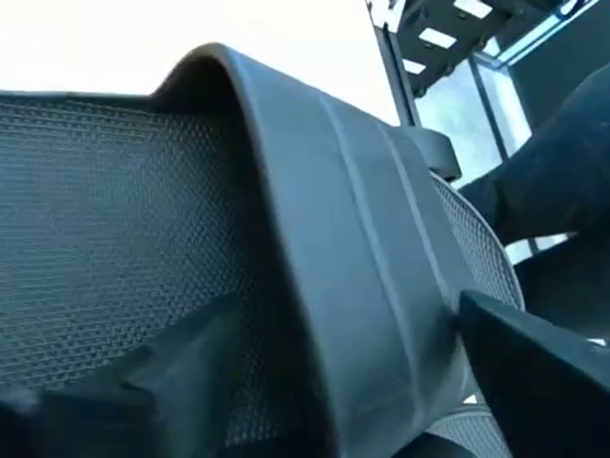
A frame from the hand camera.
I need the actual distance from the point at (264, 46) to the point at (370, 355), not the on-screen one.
roughly 16.0 cm
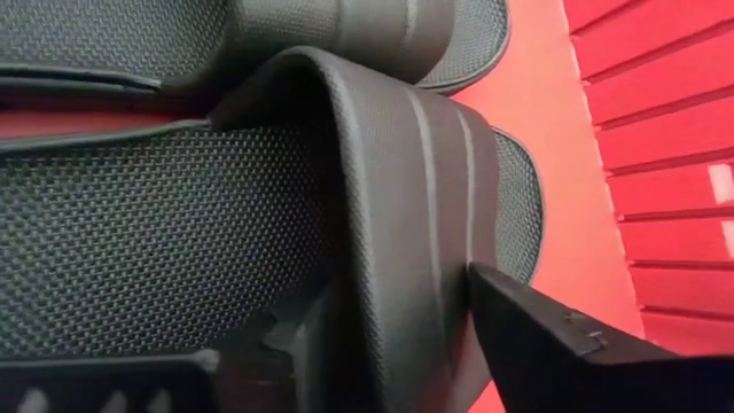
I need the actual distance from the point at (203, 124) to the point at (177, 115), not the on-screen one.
roughly 1.3 cm
